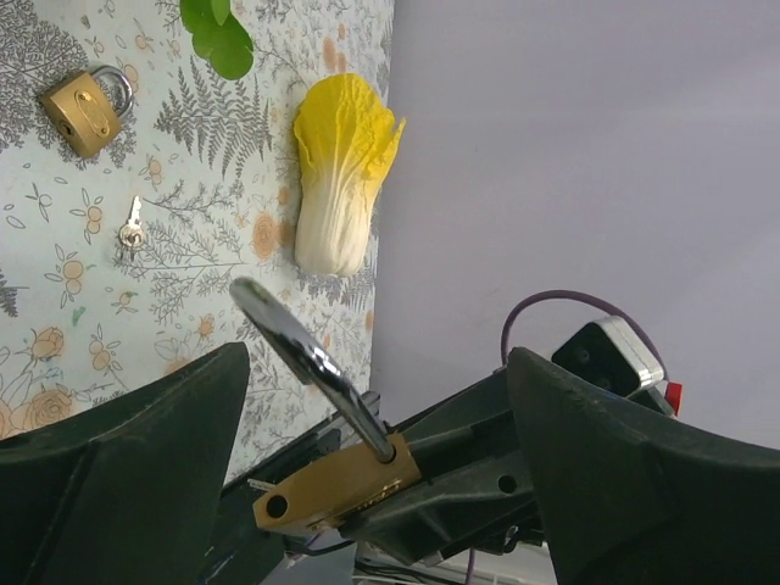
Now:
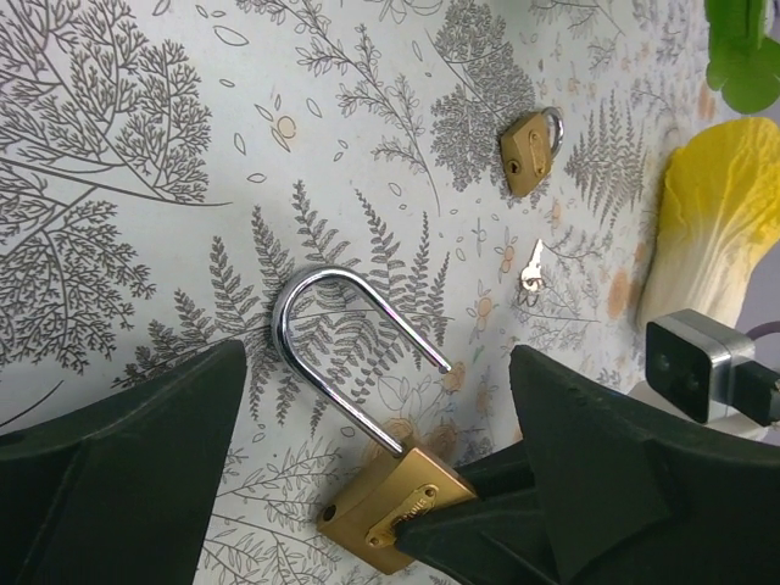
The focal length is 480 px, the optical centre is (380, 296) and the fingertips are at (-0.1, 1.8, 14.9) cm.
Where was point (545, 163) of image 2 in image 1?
[108, 123]
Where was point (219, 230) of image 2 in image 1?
out of view
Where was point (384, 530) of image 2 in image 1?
out of view
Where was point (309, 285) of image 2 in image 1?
out of view
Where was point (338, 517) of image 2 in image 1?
out of view
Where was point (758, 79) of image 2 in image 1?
[236, 50]
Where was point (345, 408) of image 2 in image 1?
out of view
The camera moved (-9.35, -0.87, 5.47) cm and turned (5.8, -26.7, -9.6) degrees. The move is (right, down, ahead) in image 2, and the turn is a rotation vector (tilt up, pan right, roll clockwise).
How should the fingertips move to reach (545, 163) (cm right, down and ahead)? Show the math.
In image 1: (108, 123)
Lens distortion: small
Without the rotation = (108, 123) rotated by (-5.8, 26.7, 9.6) degrees = (382, 174)
Shift in x = 382 - 545 = -163 px
Pixels from centre = 382 - 380 = 2 px
Depth = (focal length * move right - pixels from centre * move ahead) / shift = (480 * (-9.35) - 2 * 5.47) / (-163) = (-4488 - 10.94) / (-163) = -4498.94 / (-163) = 27.6 cm
Right of the camera = (x - centre x) * depth / focal length = (545 - 380) * 27.6 / 480 = 9.5 cm
Down from the camera = (y - centre y) * depth / focal length = (163 - 296) * 27.6 / 480 = -7.6 cm
Offset = (right, down, depth) - fingertips = (9.5, -7.6, 27.6) - (-0.1, 1.8, 14.9) = (9.6, -9.4, 12.7) cm
Between the fingers? no
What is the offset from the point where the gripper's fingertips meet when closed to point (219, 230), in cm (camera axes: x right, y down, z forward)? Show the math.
In image 1: out of view, so can't triangulate
Depth ≈ 15.6 cm
Right of the camera = (x - centre x) * depth / focal length = (219 - 380) * 15.6 / 480 = -5.2 cm
Down from the camera = (y - centre y) * depth / focal length = (230 - 296) * 15.6 / 480 = -2.1 cm
Offset = (right, down, depth) - fingertips = (-5.2, -2.1, 15.6) - (-0.1, 1.8, 14.9) = (-5.1, -3.9, 0.7) cm
Between the fingers? no
